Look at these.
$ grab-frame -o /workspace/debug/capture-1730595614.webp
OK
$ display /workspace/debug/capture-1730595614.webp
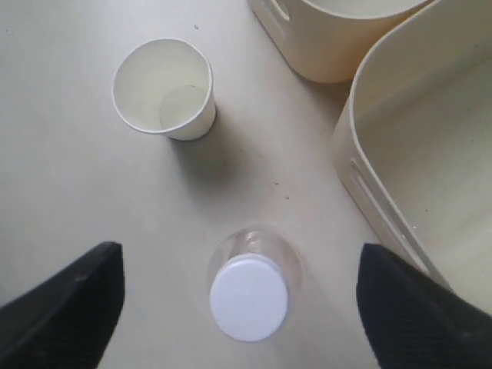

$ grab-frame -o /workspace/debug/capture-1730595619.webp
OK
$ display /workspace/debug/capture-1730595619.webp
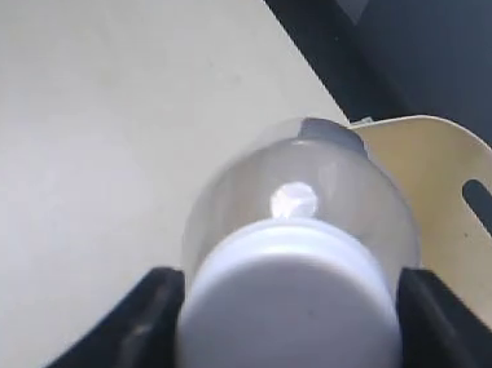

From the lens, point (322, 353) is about 3.4 in away.
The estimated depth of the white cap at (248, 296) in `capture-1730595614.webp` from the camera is 7.2 in.
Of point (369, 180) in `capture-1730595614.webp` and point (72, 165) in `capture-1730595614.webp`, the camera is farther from point (72, 165) in `capture-1730595614.webp`.
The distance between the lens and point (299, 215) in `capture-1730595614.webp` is 13.2 in.
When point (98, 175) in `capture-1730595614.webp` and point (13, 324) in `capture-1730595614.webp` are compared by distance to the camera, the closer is point (13, 324) in `capture-1730595614.webp`.
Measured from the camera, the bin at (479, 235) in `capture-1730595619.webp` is 19.5 in away.
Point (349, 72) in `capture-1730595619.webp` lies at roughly 36.0 in from the camera.
